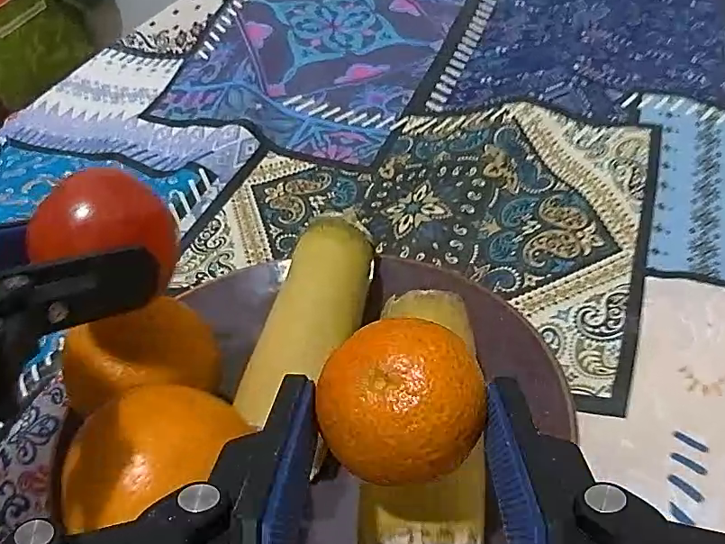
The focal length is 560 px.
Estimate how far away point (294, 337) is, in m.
0.197
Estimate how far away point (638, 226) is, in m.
0.255
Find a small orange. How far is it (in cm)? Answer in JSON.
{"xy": [399, 392], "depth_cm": 10.4}
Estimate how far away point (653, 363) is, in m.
0.197
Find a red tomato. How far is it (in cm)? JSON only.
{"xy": [98, 209], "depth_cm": 14.9}
